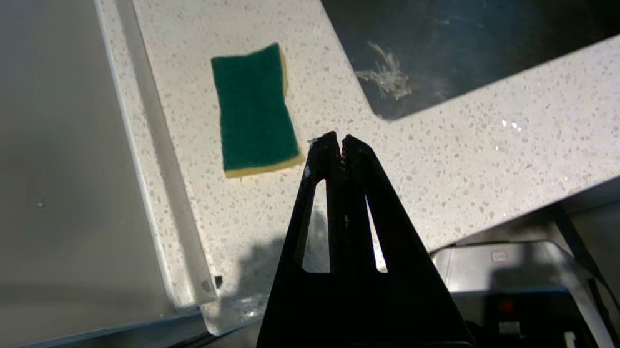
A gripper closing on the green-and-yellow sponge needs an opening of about 0.052 meters.
